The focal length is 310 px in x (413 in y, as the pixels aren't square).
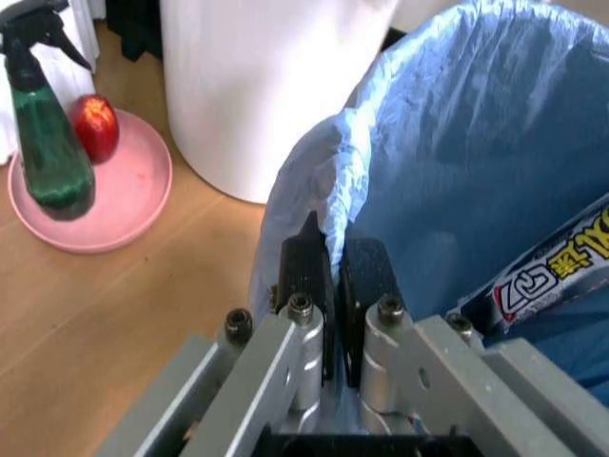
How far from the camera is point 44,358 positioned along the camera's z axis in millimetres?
380

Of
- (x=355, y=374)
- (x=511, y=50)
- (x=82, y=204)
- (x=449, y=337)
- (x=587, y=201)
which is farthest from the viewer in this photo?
(x=82, y=204)

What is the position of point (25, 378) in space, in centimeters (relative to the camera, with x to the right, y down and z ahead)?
(-33.4, 13.5, 36.7)

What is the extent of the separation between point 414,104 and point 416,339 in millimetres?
120

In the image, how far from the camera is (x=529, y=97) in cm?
16.6

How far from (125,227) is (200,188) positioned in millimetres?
132

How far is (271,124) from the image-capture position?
1.494 feet

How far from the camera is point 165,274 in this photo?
471mm

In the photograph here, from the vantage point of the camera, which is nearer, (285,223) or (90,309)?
(285,223)

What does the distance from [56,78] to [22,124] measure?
2.32 inches

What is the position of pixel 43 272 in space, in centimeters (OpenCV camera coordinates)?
(-35.6, 4.5, 41.8)

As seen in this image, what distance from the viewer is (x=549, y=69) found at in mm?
158

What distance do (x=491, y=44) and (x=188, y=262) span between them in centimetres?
45.0

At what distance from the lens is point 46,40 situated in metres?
0.335

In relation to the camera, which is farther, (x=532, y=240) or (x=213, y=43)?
(x=213, y=43)

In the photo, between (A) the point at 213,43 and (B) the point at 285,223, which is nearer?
(B) the point at 285,223

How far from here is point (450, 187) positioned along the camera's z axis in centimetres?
20.3

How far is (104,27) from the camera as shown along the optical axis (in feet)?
2.083

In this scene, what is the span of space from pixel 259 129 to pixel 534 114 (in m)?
0.357

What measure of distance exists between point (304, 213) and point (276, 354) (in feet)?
0.192

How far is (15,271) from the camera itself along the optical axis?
16.07 inches

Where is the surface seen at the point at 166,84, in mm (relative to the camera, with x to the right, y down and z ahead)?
(-230, -184, 519)

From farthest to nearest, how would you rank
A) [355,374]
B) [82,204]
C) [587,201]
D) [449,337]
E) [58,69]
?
[82,204] → [58,69] → [587,201] → [355,374] → [449,337]
